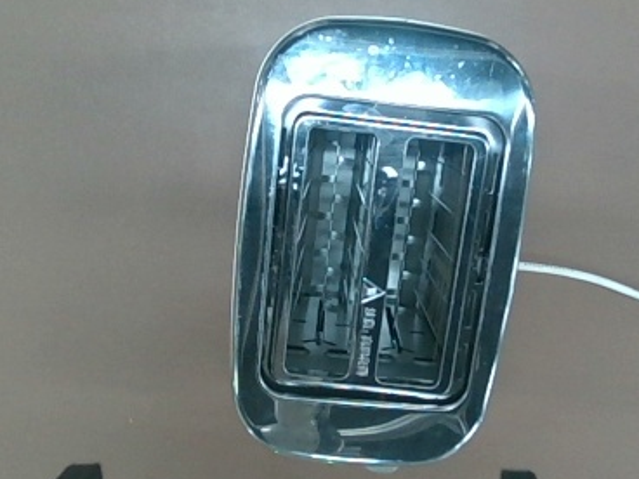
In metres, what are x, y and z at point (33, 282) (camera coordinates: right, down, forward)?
(-0.234, 0.035, 0.560)

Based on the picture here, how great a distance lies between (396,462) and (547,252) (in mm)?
242

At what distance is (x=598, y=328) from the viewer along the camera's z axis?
56.0 cm

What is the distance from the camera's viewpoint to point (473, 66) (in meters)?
0.34

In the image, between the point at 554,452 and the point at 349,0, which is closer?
the point at 349,0

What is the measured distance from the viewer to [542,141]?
531 millimetres

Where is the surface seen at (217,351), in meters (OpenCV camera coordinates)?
(-0.085, 0.094, 0.570)

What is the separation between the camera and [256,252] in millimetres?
367

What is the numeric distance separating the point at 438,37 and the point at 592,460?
427 mm

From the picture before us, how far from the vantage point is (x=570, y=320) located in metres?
0.56

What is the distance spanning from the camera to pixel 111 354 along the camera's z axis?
1.876 feet

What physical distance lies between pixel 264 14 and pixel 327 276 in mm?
206

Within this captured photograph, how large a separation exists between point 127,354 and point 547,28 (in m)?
0.43

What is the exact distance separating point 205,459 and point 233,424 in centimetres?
4.1

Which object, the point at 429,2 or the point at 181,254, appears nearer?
the point at 429,2

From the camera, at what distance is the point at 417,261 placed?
17.95 inches

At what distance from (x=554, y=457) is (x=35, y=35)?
1.818 feet

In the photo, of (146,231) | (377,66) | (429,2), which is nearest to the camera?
(377,66)

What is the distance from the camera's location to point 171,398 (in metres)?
0.58

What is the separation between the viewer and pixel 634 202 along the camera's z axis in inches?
21.21

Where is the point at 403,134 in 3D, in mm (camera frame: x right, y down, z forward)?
(44, -55, 351)

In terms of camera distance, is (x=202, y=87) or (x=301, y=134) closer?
(x=301, y=134)

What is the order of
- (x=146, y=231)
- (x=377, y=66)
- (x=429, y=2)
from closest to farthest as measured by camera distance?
1. (x=377, y=66)
2. (x=429, y=2)
3. (x=146, y=231)
